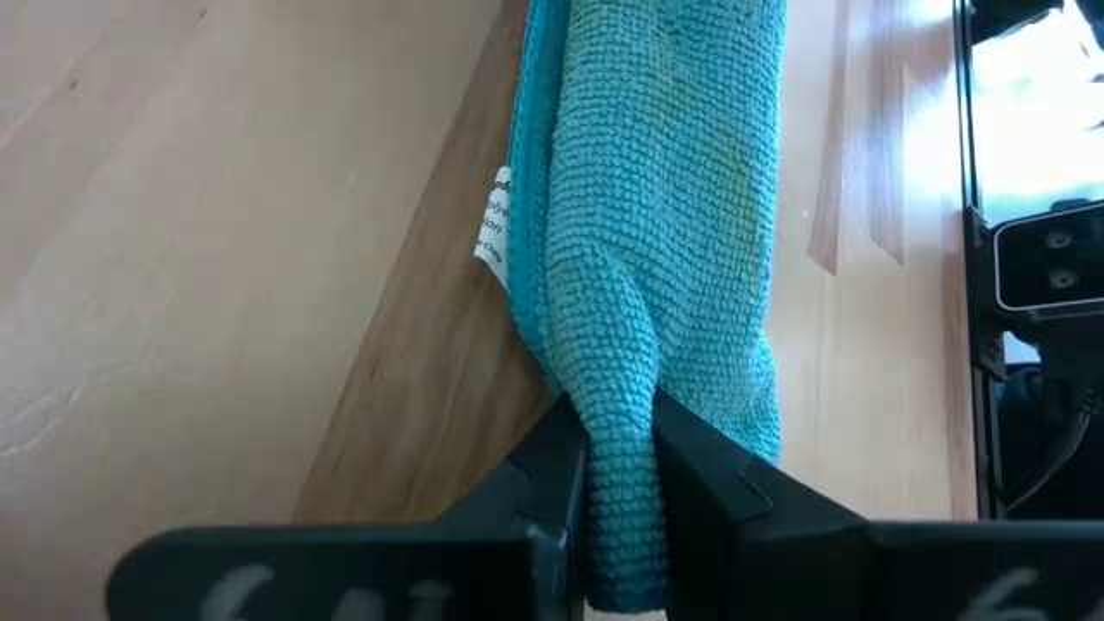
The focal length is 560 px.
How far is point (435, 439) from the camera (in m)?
0.097
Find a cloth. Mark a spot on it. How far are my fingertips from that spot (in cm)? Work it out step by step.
Where the fingertips would meet: pixel (608, 414), depth ≈ 11.0 cm
Cloth: pixel (647, 259), depth ≈ 10.7 cm
Forward = object depth - fingertip depth = 10.7 - 11.0 = -0.3 cm
Right of the fingertips ≈ 0.7 cm
Down from the fingertips ≈ -3.0 cm
Distance = √(forward² + right² + down²) = √((-0.3)² + 0.7² + (-3.0)²) = 3.1 cm
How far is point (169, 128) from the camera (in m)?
0.082
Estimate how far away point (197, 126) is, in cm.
8.4
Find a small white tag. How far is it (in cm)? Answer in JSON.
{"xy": [495, 226], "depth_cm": 10.8}
